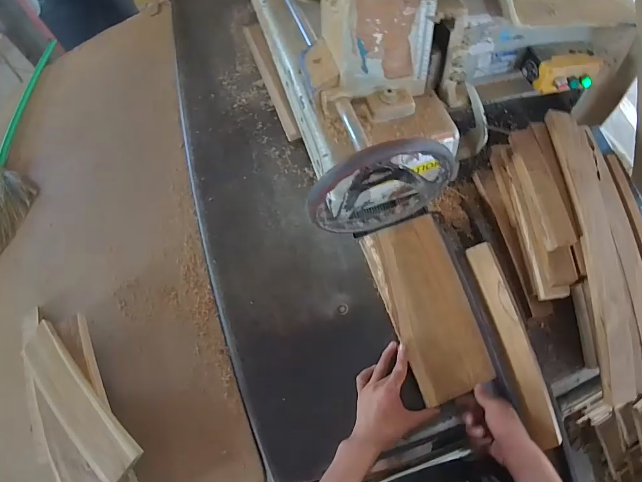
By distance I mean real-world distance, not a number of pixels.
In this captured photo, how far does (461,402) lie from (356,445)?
0.190 m

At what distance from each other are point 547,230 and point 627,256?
0.161 metres

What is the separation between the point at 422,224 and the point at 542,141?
0.265 m

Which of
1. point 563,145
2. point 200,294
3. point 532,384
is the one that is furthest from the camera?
point 200,294

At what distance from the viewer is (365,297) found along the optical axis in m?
0.651

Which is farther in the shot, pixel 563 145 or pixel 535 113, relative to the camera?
pixel 535 113

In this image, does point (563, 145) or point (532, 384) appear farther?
point (563, 145)

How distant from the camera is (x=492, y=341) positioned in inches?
21.69

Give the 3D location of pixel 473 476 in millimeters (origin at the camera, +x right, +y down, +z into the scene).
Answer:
(232, 356, 490)

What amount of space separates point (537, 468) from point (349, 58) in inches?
23.82

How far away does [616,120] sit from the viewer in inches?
71.08

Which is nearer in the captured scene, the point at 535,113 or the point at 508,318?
the point at 508,318

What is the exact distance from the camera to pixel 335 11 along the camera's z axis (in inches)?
17.10

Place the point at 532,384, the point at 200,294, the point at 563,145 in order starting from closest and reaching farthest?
the point at 532,384
the point at 563,145
the point at 200,294

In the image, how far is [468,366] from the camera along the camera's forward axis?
566 millimetres

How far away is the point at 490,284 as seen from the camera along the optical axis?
22.28 inches

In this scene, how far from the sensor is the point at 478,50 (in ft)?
1.877

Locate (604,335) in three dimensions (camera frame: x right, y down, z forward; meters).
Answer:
(0.414, 0.128, 0.456)

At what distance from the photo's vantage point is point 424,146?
1.369 feet

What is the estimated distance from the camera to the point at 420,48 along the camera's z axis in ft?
1.583

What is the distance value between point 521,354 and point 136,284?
70.7 cm

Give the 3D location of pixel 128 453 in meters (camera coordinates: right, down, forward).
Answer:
(-0.321, 0.335, 0.518)

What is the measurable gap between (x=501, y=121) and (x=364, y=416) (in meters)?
0.642
